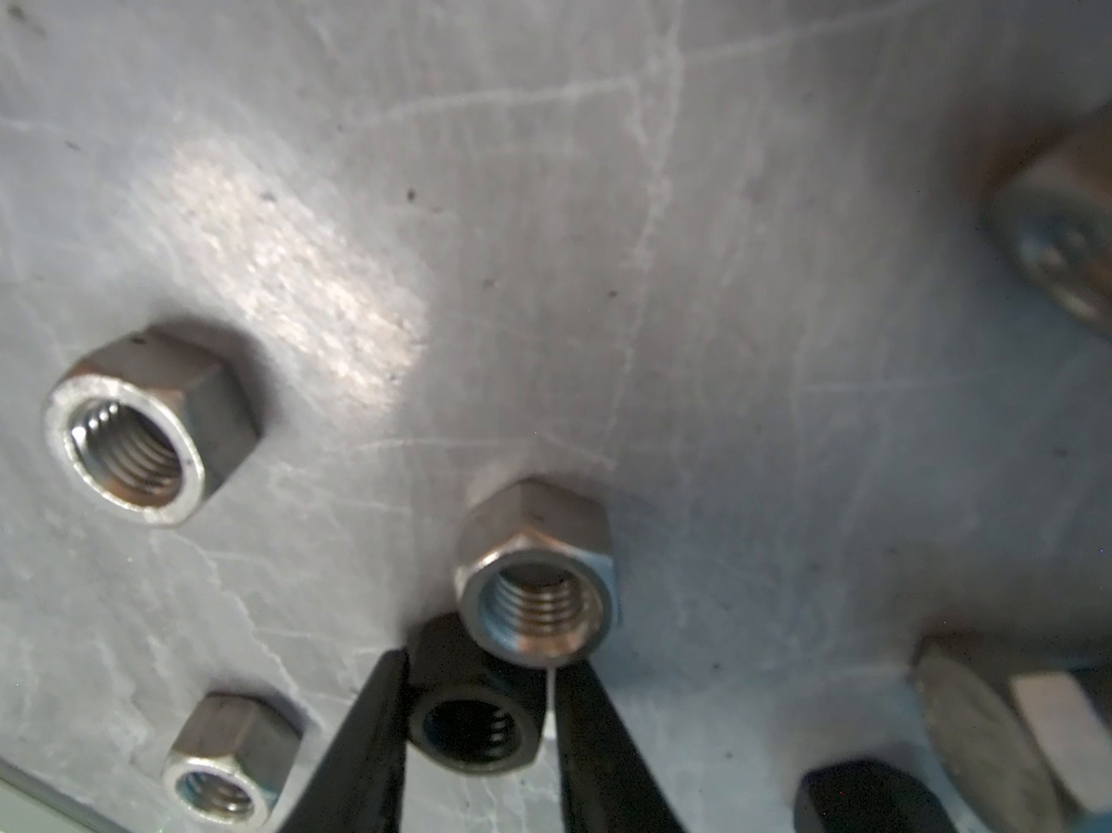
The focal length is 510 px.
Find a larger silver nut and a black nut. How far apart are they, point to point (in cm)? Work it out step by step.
Larger silver nut: at (234, 750), depth: about 10.1 cm
Black nut: at (485, 741), depth: about 8.9 cm
Gap in the image plane: about 5.1 cm
Depth gap = 10.1 - 8.9 = 1.2 cm
Total distance = sqrt(gap in the image plane^2 + depth gap^2) = sqrt(5.1^2 + 1.2^2) = 5.2 cm
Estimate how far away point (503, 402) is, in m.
0.075
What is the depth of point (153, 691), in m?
0.113
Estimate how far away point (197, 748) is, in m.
0.101
